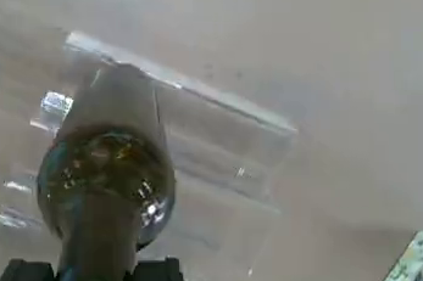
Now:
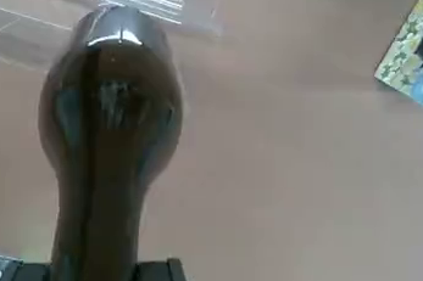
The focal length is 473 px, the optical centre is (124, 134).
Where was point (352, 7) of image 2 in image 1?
[355, 248]
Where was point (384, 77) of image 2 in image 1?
out of view
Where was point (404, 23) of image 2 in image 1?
[396, 264]
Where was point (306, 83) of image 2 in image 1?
out of view
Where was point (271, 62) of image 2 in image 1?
out of view
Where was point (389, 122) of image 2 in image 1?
out of view
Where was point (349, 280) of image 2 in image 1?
out of view
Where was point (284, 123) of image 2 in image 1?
out of view
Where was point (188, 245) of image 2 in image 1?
out of view
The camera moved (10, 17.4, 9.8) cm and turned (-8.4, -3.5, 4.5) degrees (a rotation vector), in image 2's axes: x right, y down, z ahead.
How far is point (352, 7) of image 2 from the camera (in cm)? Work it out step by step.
Same point in image 1: (355, 248)
Lens distortion: small
Without the rotation = (355, 248) rotated by (8.4, 3.5, -4.5) degrees = (392, 160)
Parallax in y = 160 − 7 = 153 px
Pixels from centre = 160 − 134 = 26 px
Depth = (focal length × move down − pixels from centre × move ahead) / parallax = (473 × 17.4 − 26 × 9.8) / 153 = (8230.2 − 254.8) / 153 = 7975.4 / 153 = 52.1 cm
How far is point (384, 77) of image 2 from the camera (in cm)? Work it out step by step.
Same point in image 1: out of view, so can't triangulate
Depth by eye ≈ 52.7 cm
